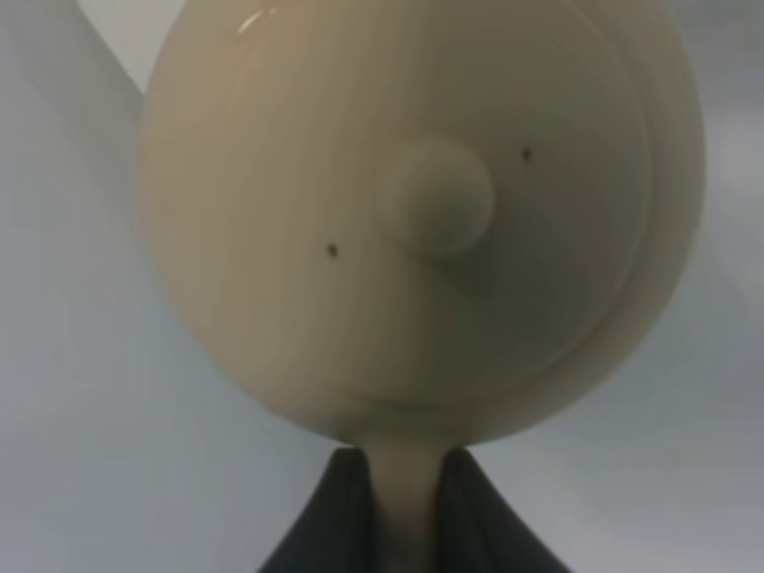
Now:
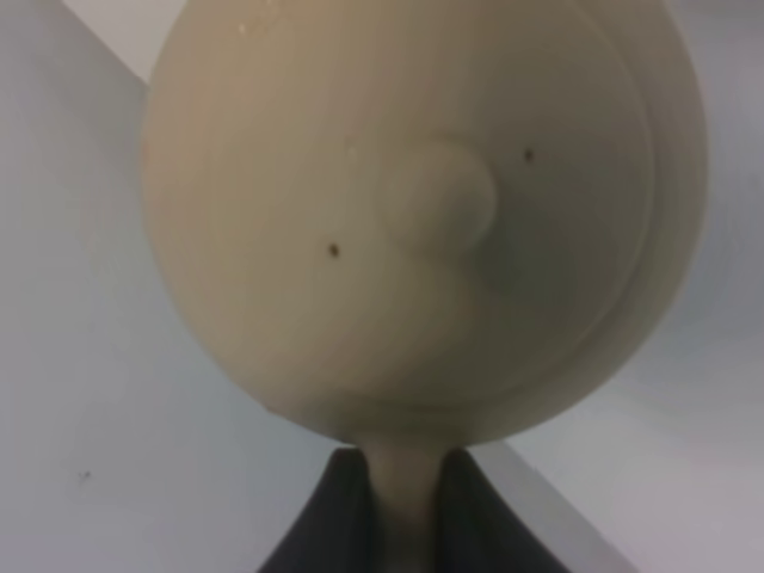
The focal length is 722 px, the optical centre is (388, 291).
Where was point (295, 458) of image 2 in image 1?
[194, 455]
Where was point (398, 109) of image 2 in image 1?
[401, 108]
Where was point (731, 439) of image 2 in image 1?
[626, 494]
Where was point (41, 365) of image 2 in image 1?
out of view
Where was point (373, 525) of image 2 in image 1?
on the gripper
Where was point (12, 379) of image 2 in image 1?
out of view
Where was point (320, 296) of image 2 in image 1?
[288, 278]
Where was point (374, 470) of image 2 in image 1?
on the gripper
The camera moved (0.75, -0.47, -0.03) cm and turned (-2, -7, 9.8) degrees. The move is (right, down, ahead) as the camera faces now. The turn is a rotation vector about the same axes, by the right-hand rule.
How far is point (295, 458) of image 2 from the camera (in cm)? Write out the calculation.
In image 1: (194, 455)
Lens distortion: small
Without the rotation = (194, 455) rotated by (2, 7, -9.8) degrees = (314, 448)
Parallax in x = 314 − 295 = 19 px
Pixels from centre = 314 − 388 = -74 px
Depth = (focal length × move right − pixels from centre × move ahead) ÷ parallax = (722 × 0.75 − (-74) × (-0.03)) ÷ 19 = (541.5 − 2.22) ÷ 19 = 539.28 ÷ 19 = 28.4 cm
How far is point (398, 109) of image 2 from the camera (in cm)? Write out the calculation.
In image 1: (401, 108)
Lens distortion: small
Without the rotation = (401, 108) rotated by (2, 7, -9.8) degrees = (456, 72)
Parallax in x = 456 − 398 = 58 px
Pixels from centre = 456 − 388 = 68 px
Depth = (focal length × move right − pixels from centre × move ahead) ÷ parallax = (722 × 0.75 − 68 × (-0.03)) ÷ 58 = (541.5 − (-2.04)) ÷ 58 = 543.54 ÷ 58 = 9.4 cm
